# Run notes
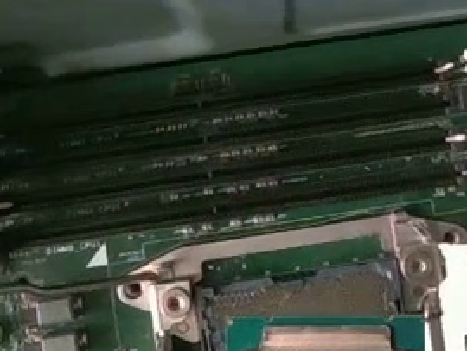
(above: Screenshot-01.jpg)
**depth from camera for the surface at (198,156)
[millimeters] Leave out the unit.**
201

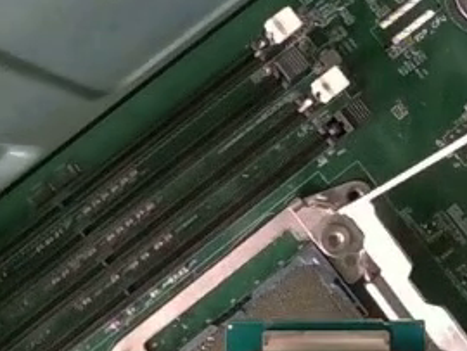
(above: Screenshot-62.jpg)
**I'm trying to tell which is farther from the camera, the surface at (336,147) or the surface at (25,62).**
surface at (336,147)

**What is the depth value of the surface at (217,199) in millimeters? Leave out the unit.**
197

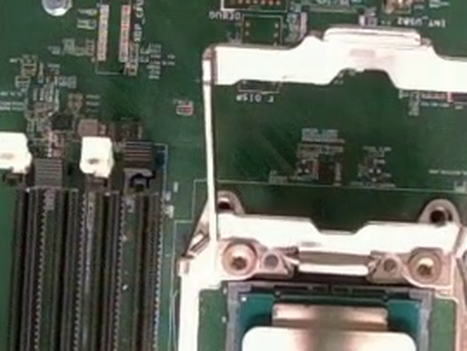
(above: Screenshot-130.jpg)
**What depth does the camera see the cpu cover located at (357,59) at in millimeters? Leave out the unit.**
122

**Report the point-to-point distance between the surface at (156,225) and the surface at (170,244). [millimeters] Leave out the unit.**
6

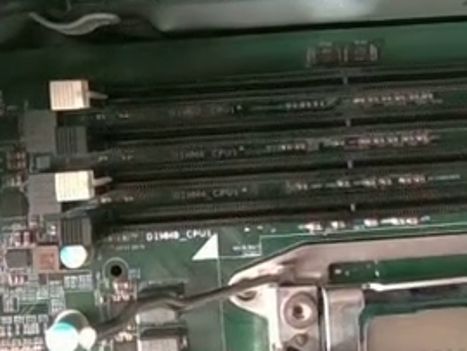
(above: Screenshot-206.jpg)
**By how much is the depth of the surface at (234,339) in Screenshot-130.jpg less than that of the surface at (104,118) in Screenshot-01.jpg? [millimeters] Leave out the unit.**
30

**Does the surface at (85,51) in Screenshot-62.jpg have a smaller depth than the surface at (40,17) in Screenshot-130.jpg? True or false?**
True.

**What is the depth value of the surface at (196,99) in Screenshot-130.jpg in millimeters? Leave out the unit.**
179

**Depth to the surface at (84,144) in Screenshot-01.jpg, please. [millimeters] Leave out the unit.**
204

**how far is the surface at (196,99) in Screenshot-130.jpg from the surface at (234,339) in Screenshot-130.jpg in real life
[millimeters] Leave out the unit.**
62

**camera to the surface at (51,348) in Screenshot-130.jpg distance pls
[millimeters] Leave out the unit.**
180

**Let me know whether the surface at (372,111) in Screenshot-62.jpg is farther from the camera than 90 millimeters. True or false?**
True.

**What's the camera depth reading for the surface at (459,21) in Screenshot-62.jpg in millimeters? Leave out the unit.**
192

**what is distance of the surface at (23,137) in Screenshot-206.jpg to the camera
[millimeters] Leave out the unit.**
174

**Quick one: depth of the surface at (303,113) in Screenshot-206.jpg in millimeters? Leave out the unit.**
167

